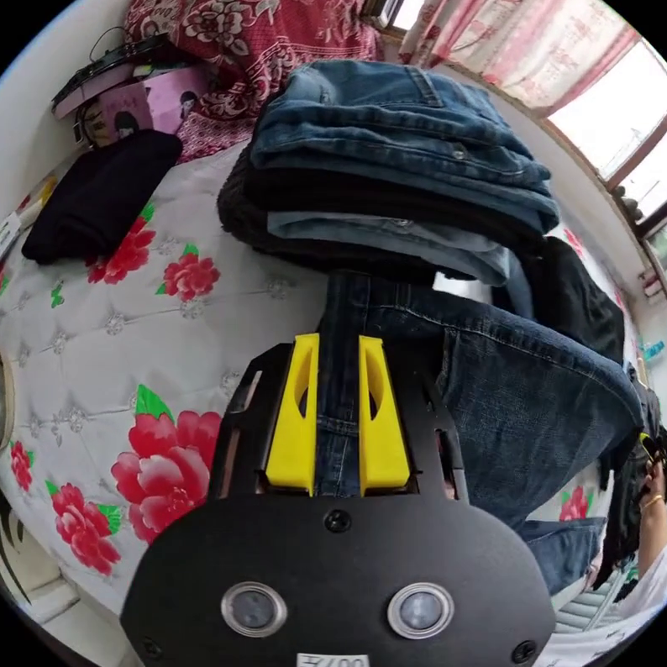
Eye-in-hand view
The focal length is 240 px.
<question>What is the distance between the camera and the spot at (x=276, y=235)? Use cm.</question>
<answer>approx. 25.5 centimetres</answer>
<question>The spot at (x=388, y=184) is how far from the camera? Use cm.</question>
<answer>approx. 18.5 centimetres</answer>
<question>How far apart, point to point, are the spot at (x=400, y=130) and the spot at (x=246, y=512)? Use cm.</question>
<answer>approx. 26.3 centimetres</answer>
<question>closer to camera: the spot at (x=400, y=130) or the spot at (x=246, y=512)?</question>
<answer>the spot at (x=246, y=512)</answer>
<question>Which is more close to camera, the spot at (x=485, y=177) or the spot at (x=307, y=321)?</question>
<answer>the spot at (x=485, y=177)</answer>
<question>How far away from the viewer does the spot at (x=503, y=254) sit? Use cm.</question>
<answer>approx. 26.0 centimetres</answer>
